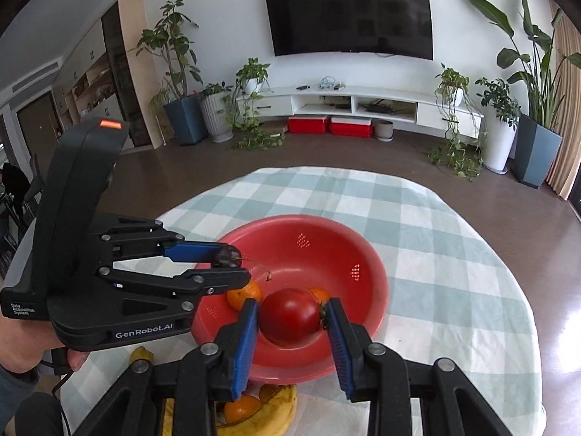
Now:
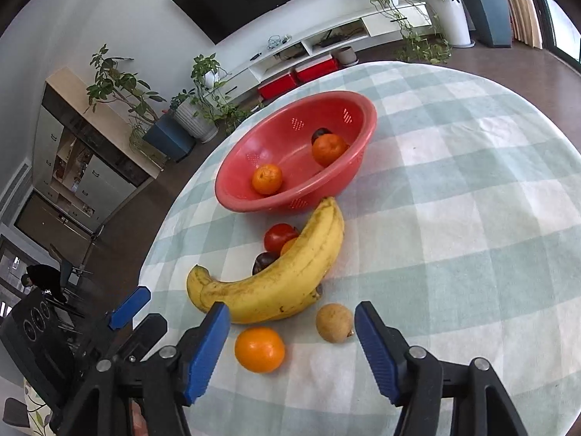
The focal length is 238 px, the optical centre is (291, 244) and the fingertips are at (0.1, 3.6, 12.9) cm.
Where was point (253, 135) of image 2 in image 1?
[253, 231]
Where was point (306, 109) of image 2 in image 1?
[318, 234]
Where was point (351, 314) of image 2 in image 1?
out of view
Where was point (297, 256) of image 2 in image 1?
out of view
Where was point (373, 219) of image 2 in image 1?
[324, 405]
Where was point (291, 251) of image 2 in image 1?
[238, 432]
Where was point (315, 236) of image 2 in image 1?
[264, 431]
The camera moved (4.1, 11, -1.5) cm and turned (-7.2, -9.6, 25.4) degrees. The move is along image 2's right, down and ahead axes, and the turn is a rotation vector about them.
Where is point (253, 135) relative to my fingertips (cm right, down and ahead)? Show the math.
In image 1: (253, 231)
Lens distortion: too large to triangulate
Estimated depth ≈ 29.7 cm
Right of the camera ≈ -5.2 cm
Down from the camera ≈ -14.9 cm
Offset = (right, down, depth) − fingertips = (-5.2, -14.9, 29.7) − (0.1, 3.6, 12.9) = (-5.3, -18.5, 16.8) cm
Between the fingers? no
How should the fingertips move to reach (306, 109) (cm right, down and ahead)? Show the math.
In image 1: (318, 234)
Lens distortion: too large to triangulate
Estimated depth ≈ 27.7 cm
Right of the camera ≈ 1.9 cm
Down from the camera ≈ -17.8 cm
Offset = (right, down, depth) − fingertips = (1.9, -17.8, 27.7) − (0.1, 3.6, 12.9) = (1.8, -21.4, 14.8) cm
Between the fingers? no
